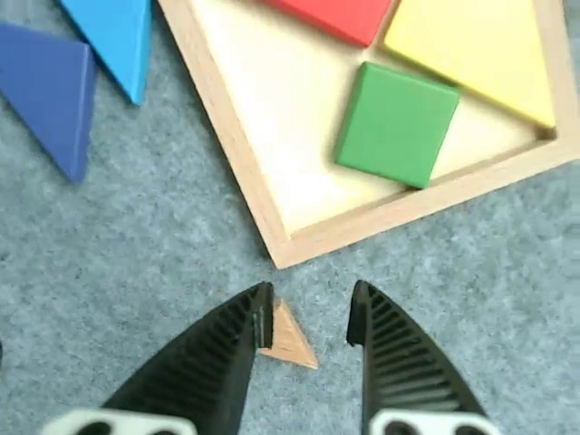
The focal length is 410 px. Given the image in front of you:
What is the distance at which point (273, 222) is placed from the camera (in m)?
0.153

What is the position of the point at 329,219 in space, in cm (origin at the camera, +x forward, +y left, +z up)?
(15.8, -1.1, -0.1)

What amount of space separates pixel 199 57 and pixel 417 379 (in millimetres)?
115

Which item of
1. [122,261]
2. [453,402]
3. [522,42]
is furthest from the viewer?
[122,261]

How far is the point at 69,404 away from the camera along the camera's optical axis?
0.188 metres

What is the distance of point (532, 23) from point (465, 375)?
14.6 cm

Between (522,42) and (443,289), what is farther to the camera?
(443,289)

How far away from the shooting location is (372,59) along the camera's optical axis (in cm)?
14.2

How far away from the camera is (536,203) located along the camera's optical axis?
162 mm

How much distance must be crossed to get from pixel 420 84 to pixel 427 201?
0.042 meters

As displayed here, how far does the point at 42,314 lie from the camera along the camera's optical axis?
17.3 cm

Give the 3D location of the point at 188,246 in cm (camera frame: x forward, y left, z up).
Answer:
(16.5, 4.6, -1.1)

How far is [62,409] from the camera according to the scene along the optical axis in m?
0.189

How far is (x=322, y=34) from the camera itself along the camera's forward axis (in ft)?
0.458

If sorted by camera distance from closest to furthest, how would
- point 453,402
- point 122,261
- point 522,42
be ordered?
1. point 453,402
2. point 522,42
3. point 122,261

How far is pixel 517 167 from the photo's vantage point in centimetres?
14.9

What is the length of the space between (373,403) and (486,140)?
0.367ft

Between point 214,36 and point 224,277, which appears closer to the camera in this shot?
point 214,36

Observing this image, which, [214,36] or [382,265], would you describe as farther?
[382,265]

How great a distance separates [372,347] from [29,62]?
5.48 inches

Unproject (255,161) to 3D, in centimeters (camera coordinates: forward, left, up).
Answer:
(14.6, 1.6, 2.0)

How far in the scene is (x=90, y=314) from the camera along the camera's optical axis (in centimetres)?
17.4
